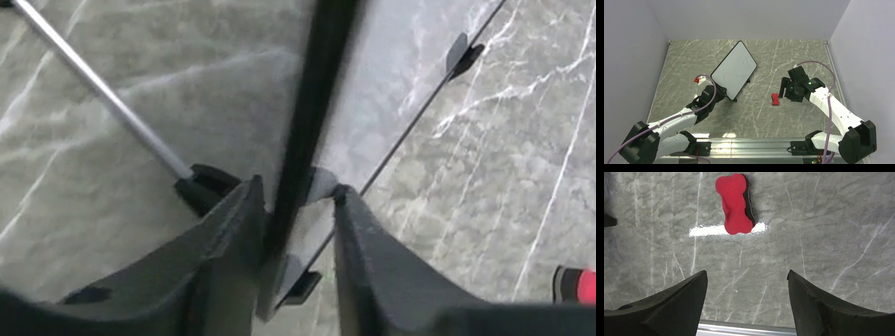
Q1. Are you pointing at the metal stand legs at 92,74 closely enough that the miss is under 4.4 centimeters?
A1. nope

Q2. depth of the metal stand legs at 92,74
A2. That's 20.5 centimeters.

